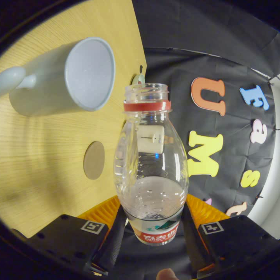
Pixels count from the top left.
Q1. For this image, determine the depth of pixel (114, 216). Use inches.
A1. Approximately 3.5 inches

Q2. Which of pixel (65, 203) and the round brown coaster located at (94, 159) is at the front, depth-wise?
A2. Pixel (65, 203)

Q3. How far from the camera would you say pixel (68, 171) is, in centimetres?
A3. Approximately 24.4 centimetres

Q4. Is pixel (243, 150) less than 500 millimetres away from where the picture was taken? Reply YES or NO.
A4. NO

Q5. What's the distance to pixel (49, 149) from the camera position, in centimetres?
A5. Approximately 19.0 centimetres

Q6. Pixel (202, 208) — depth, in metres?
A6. Approximately 0.090 metres

